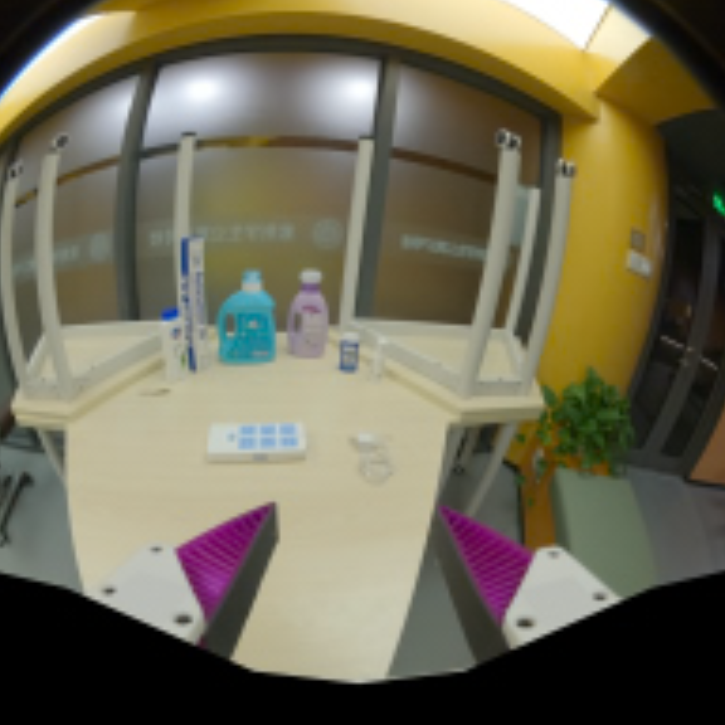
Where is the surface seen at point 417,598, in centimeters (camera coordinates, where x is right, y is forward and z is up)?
(23.0, 108.8, -96.1)

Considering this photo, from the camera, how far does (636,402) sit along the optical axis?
1600 millimetres

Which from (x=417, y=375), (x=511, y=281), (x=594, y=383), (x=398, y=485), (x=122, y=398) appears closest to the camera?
(x=398, y=485)

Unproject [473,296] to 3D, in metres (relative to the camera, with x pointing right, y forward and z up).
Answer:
(0.525, 1.484, 0.318)

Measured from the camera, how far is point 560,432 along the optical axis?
47.60 inches

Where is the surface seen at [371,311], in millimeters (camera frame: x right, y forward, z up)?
(41, 1407, 220)

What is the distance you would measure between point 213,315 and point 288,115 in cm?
86.7

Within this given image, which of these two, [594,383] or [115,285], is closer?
[115,285]

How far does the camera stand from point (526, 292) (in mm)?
1411

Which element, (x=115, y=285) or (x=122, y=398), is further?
(x=115, y=285)

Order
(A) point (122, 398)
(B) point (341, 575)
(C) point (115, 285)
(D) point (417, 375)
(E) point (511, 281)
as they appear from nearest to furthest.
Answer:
(B) point (341, 575)
(A) point (122, 398)
(D) point (417, 375)
(C) point (115, 285)
(E) point (511, 281)

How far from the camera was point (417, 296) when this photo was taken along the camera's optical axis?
1.425 m

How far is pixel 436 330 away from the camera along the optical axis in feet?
4.266

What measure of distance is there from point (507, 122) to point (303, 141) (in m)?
0.929

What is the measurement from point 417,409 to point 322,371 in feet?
1.010

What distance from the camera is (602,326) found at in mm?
1406

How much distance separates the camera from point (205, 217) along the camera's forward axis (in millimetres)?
1070

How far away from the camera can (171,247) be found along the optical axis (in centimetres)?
108.5

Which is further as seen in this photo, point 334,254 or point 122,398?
point 334,254

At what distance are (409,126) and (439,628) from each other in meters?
1.991

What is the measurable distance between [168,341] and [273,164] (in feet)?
2.482

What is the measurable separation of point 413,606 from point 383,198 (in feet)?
5.241

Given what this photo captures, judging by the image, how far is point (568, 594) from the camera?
0.064 m
